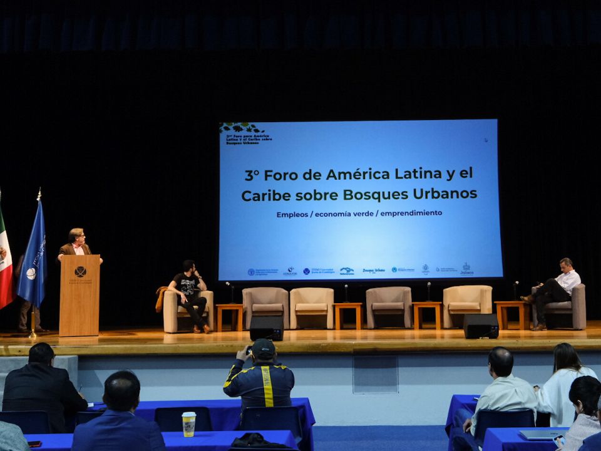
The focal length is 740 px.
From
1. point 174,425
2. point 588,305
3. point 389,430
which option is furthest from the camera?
point 588,305

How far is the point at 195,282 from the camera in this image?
29.2 ft

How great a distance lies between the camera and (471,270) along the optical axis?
9.83 m

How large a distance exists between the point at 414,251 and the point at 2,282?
16.7 ft

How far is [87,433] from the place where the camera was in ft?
9.41

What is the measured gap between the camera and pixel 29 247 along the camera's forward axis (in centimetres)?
813

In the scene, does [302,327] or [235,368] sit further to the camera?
[302,327]

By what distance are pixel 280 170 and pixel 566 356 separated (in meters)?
6.10

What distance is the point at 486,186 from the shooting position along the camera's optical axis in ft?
32.4

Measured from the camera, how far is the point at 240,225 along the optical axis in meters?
10.0

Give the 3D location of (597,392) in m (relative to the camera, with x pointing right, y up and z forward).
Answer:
(1.18, -0.66, 2.97)

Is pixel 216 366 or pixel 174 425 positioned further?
pixel 216 366

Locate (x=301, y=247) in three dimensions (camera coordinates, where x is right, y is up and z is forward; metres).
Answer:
(0.01, -0.30, 10.01)

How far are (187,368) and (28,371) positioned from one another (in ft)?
8.47

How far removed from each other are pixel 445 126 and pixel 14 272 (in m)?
5.73

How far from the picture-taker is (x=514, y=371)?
684 centimetres

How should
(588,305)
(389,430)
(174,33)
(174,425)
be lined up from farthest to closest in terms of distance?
(588,305), (174,33), (389,430), (174,425)

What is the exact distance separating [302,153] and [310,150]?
0.40ft

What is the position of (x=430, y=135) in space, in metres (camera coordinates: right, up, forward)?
(1.74, 1.20, 9.98)

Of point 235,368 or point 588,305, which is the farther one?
point 588,305

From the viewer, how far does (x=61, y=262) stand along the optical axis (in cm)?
770

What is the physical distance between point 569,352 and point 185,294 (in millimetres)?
5283

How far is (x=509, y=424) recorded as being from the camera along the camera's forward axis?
4031 mm
